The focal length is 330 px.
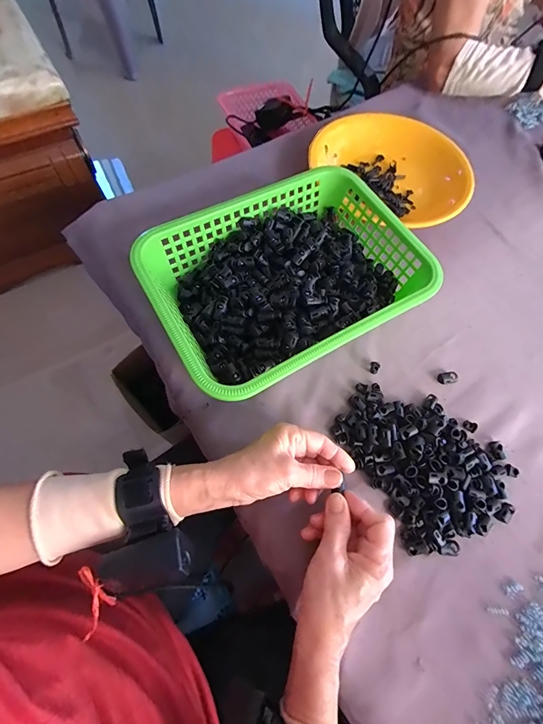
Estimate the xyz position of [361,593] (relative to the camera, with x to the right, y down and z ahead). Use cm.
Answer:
(6.8, 17.6, 25.4)

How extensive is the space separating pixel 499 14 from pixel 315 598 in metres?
0.931

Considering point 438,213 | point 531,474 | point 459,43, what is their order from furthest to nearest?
point 459,43 > point 438,213 > point 531,474

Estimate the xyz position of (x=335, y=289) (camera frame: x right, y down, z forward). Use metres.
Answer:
(0.074, -0.084, 0.385)

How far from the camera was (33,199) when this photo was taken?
781mm

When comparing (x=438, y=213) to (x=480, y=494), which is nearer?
(x=480, y=494)

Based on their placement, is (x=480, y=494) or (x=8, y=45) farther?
(x=8, y=45)

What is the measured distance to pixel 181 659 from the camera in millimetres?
316

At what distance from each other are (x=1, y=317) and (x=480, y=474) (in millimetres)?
1305

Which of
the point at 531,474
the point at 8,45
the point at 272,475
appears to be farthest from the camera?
the point at 8,45

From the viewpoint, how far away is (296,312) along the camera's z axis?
1.151 ft

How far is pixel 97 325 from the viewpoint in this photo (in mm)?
1276

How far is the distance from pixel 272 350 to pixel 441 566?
26.8 cm

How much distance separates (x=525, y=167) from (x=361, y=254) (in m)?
0.402

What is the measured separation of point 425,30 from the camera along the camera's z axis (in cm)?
62.1

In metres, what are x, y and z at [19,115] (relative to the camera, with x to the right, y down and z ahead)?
(-0.488, -0.477, 0.647)

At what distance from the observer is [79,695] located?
23.6 centimetres

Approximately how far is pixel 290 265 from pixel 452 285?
0.779 feet

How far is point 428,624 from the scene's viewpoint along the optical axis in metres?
0.310

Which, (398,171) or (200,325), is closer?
(200,325)

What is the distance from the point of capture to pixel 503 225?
511mm

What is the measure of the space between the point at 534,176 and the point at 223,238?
55.5cm

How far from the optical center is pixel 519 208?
1.757 ft
